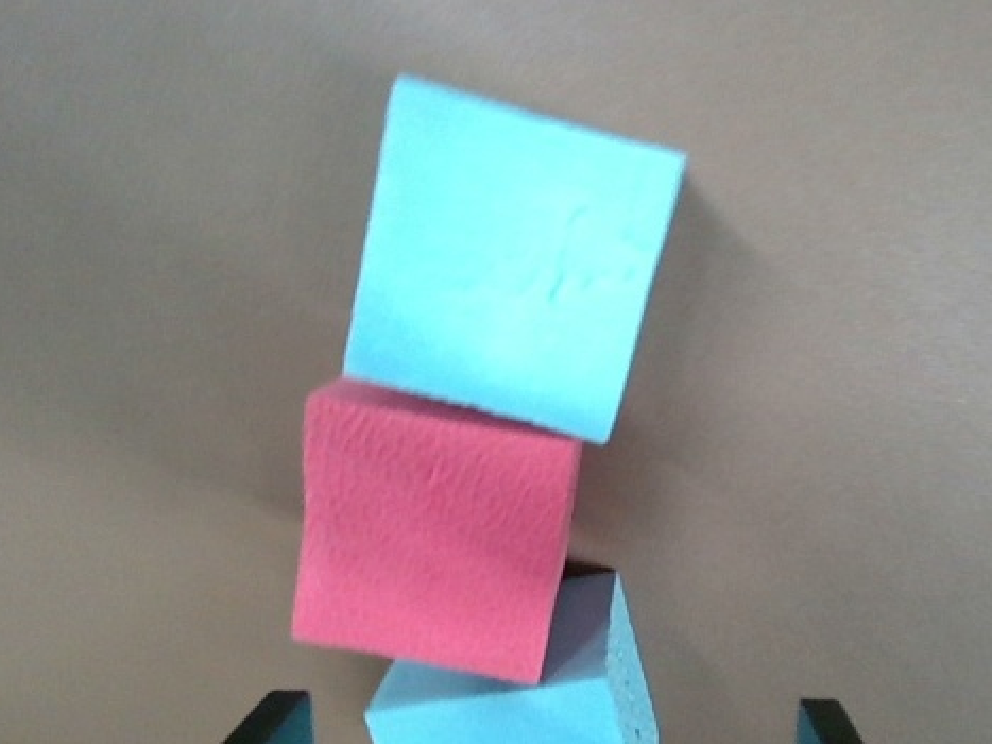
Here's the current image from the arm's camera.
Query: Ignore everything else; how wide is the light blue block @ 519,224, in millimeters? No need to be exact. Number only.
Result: 58
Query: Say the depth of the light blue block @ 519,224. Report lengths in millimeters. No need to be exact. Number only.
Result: 165
